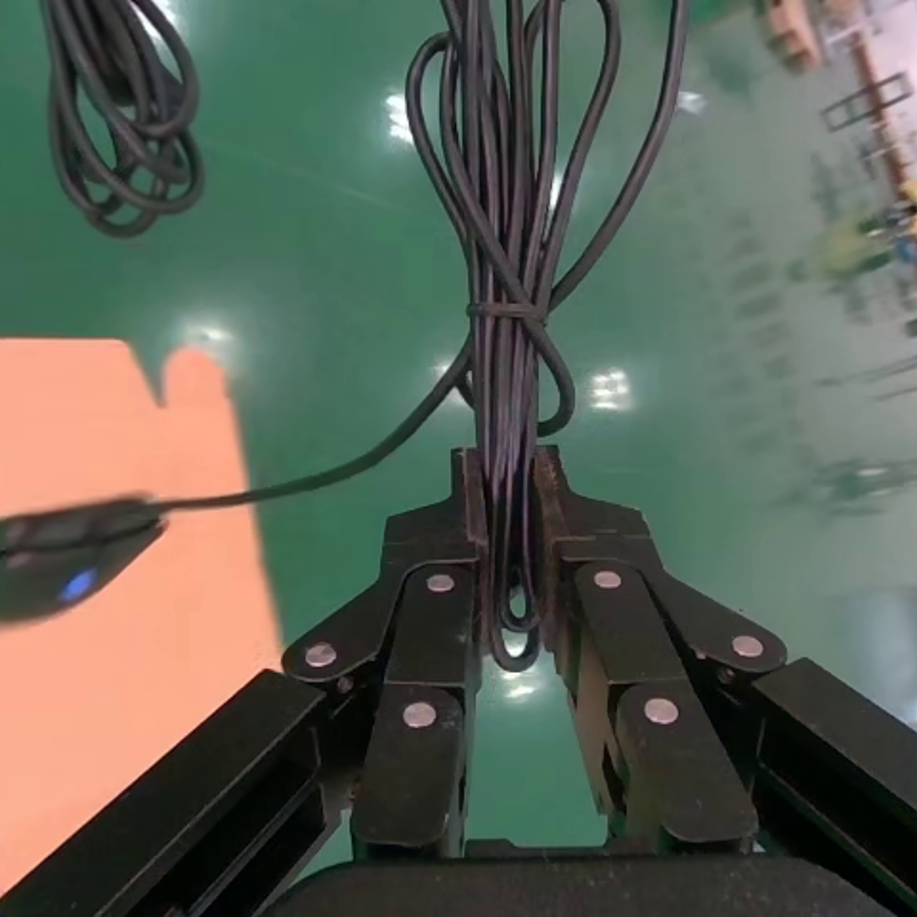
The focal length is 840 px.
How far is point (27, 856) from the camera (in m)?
0.44
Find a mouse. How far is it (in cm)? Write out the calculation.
Location: (0, 587)
Edges: (33, 514), (50, 615)
Size in the image = sqrt((50 - 33)^2 + (615 - 514)^2) = 102 px
Actual size ≈ 5.9 cm
Depth = focal length * actual size / size in the image = 840 * 5.9 / 102 = 48.6 cm
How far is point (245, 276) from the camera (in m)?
0.73
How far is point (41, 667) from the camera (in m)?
0.47
